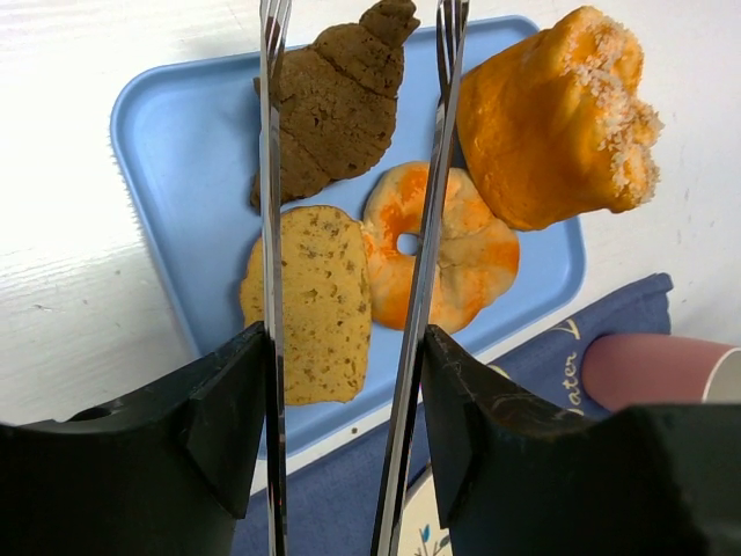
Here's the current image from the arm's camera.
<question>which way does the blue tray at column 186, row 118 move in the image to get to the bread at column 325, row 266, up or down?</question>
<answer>Down.</answer>
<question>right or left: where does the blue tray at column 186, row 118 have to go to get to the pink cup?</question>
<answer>Right.</answer>
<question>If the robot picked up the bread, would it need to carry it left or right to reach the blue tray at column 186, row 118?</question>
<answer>Left.</answer>
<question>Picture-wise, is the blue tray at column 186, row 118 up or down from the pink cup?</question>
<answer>Up.</answer>
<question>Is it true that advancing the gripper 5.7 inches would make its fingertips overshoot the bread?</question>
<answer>Yes.</answer>
